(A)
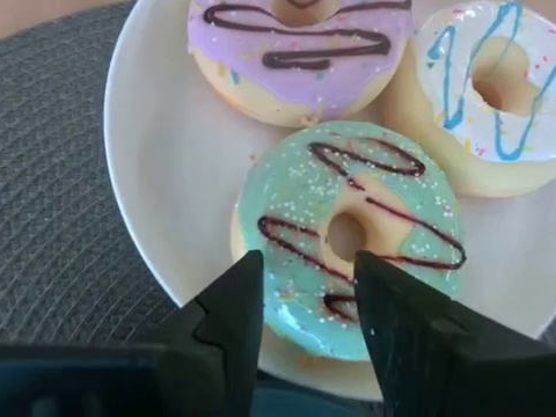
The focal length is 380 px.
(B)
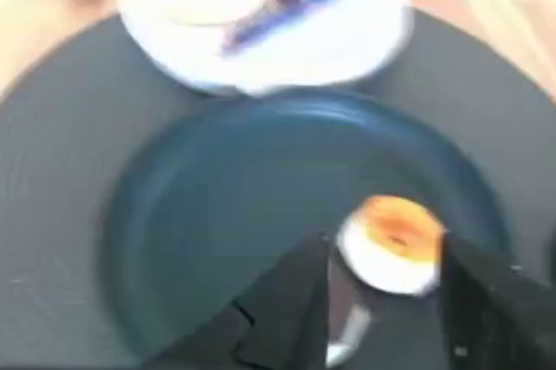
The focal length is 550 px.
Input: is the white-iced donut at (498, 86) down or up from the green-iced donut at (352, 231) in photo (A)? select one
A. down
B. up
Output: B. up
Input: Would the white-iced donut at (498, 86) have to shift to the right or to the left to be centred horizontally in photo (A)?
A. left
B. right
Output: A. left
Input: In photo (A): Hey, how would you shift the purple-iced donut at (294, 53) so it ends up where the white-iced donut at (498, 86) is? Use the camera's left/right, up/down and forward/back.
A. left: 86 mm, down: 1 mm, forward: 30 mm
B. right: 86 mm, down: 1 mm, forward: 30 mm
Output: B. right: 86 mm, down: 1 mm, forward: 30 mm
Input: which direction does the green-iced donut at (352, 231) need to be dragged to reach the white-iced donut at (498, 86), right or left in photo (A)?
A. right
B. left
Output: A. right
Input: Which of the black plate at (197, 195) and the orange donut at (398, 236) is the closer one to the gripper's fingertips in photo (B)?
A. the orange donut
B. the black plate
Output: A. the orange donut
